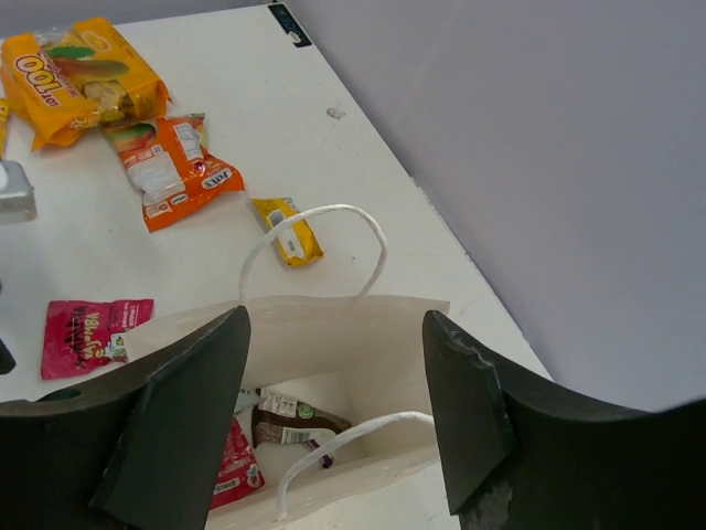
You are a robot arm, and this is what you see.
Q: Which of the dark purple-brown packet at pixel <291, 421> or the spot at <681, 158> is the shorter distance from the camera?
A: spot at <681, 158>
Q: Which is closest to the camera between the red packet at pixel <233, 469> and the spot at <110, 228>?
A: red packet at pixel <233, 469>
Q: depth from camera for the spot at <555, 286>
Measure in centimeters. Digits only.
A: 56.4
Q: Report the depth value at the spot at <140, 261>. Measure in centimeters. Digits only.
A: 52.4
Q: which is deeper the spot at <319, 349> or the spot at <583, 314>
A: spot at <583, 314>
